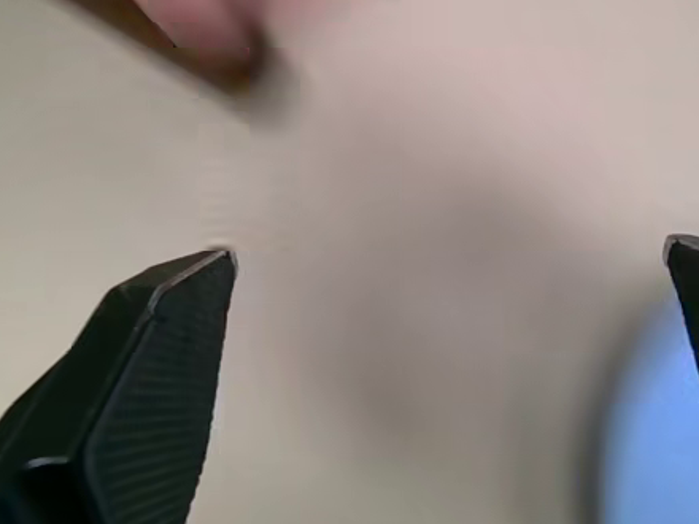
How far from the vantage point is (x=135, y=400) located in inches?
2.69

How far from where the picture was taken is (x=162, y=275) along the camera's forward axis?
8.5 centimetres

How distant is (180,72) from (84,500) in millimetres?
205

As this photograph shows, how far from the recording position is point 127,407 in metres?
0.067

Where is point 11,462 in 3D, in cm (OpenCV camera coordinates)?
(-3.1, 1.8, 6.0)

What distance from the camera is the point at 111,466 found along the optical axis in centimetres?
6.4

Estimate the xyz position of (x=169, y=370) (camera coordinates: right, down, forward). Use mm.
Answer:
(-21, 13, 76)

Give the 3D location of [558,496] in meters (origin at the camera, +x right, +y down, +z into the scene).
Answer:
(0.068, 0.077, 0.205)

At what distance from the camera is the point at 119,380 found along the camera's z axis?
0.216ft

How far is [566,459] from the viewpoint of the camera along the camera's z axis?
20.9cm

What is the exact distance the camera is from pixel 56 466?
59mm

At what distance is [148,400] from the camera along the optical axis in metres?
0.071

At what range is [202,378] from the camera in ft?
0.292
